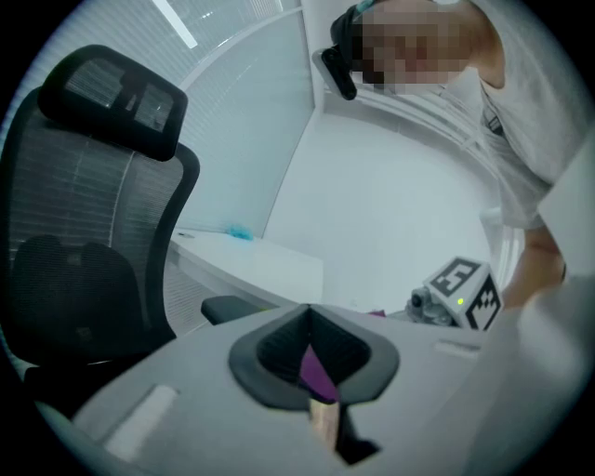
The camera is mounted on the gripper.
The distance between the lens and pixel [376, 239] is 1.32 m.
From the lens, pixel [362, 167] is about 1.42 m away.
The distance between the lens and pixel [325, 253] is 1.34 m.
